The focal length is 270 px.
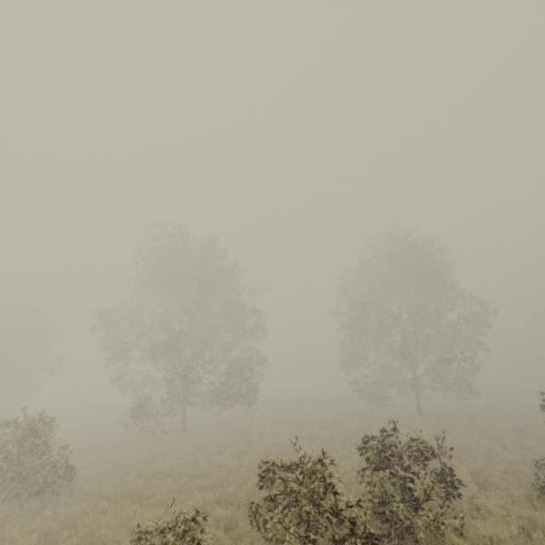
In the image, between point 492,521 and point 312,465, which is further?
point 492,521

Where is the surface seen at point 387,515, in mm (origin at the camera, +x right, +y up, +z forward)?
(2878, -6109, 6848)

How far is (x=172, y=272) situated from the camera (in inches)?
864

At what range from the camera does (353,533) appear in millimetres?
5656

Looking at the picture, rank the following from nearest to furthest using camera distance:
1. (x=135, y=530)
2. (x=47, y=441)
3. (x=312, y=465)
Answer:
1. (x=135, y=530)
2. (x=312, y=465)
3. (x=47, y=441)

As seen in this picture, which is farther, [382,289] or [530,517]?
[382,289]

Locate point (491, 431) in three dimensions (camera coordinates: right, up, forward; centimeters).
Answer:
(1525, -1105, 1895)

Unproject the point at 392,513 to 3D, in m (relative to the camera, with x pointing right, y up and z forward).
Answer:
(3.02, -6.06, 6.87)

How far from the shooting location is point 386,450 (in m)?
7.78

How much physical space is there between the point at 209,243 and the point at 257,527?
2039 centimetres

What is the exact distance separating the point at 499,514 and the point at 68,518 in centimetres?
1402

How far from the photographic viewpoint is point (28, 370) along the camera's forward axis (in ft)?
92.8

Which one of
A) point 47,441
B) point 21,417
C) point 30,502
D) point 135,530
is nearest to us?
point 135,530

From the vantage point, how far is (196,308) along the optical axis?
26.7 metres

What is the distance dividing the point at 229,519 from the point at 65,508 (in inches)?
247

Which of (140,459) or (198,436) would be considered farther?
(198,436)

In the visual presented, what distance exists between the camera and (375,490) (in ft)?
23.0

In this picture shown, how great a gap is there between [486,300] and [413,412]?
13.7 metres

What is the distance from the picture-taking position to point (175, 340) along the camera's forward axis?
1970 centimetres

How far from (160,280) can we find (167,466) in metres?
13.5

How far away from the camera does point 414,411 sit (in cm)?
2902
